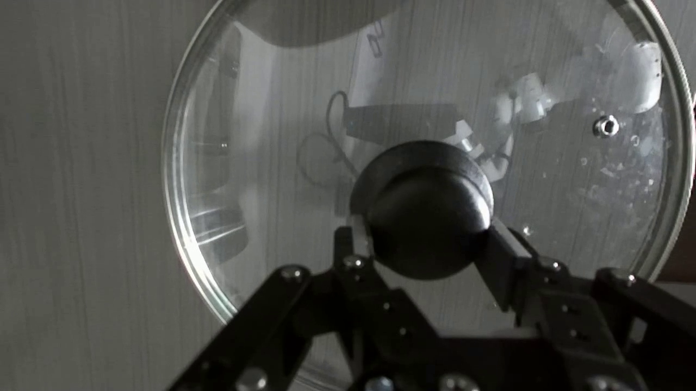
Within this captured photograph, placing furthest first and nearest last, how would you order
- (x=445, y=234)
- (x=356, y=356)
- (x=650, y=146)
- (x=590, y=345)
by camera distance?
(x=650, y=146), (x=445, y=234), (x=356, y=356), (x=590, y=345)

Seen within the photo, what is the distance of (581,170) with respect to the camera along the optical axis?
0.761 feet

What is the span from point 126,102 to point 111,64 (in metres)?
0.022

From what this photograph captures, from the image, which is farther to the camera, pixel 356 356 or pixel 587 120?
pixel 587 120

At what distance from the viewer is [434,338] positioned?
87 millimetres

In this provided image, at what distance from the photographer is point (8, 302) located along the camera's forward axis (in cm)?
26.7

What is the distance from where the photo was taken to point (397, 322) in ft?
0.301

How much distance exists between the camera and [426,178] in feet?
0.499

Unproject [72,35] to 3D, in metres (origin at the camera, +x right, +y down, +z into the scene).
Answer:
(-0.159, -0.093, 0.229)

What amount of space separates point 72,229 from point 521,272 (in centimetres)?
26.7

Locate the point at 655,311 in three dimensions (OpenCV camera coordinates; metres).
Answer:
(0.079, 0.030, 0.104)

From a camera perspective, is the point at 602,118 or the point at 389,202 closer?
the point at 389,202

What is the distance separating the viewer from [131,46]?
23.0 centimetres

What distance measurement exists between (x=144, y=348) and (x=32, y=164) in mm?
141

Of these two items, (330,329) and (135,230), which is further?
(135,230)

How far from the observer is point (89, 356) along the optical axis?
0.279 meters

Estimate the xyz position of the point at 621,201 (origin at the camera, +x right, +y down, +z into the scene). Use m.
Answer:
(0.157, 0.003, 0.231)

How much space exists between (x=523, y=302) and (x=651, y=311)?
35 mm

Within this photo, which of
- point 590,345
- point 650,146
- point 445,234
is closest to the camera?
point 590,345

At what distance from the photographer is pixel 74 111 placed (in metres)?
0.239

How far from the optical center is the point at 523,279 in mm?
131

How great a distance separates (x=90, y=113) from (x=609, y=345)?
27.4 centimetres

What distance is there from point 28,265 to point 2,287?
2.4 cm
